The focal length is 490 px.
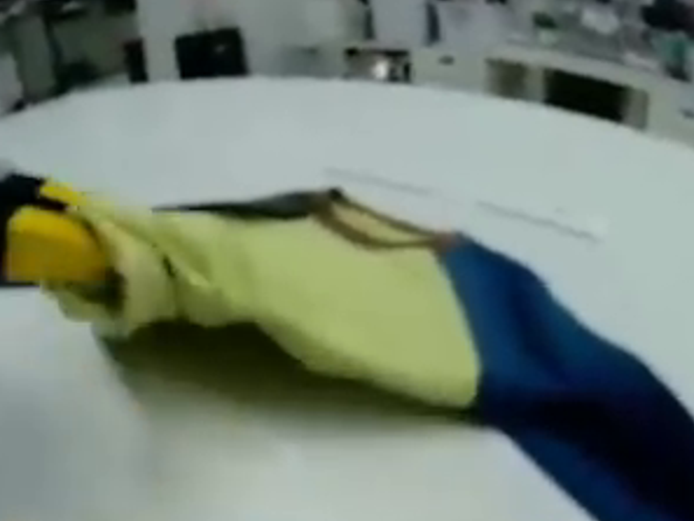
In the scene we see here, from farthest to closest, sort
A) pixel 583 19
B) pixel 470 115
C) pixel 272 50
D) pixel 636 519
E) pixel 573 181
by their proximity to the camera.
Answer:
pixel 583 19, pixel 272 50, pixel 470 115, pixel 573 181, pixel 636 519

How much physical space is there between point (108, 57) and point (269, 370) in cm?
603.0

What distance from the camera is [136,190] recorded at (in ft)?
1.765

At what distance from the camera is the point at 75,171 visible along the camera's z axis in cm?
64.1

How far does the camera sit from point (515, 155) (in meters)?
0.626

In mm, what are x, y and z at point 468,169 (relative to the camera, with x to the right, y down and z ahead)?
(146, -109, 567)

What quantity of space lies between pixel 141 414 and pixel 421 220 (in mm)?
295

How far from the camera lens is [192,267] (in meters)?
0.222

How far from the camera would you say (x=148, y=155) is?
676 millimetres

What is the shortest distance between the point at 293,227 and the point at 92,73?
592.7 cm

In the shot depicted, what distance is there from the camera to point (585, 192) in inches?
20.40

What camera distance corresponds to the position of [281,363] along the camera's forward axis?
268 millimetres

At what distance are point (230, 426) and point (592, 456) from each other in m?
0.180

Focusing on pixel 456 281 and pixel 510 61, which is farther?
pixel 510 61

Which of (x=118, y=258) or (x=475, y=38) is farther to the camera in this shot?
(x=475, y=38)

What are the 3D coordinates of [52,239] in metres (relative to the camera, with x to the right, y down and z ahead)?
(-0.116, -0.012, 0.171)

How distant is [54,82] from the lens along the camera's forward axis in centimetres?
490.5
